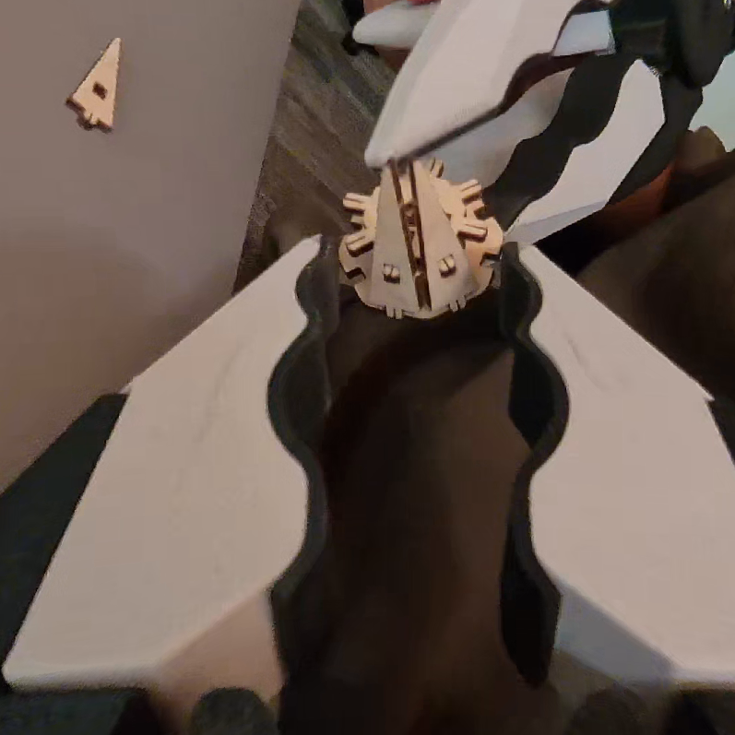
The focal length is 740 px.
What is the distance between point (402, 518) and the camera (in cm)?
20.0

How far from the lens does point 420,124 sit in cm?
13.8

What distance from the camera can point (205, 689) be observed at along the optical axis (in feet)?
0.224

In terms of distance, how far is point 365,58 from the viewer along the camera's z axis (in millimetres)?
2208

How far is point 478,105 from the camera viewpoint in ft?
0.460

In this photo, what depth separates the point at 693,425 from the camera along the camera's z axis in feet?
0.285

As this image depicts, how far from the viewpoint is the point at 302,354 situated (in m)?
0.103

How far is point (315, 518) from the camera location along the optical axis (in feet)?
0.258
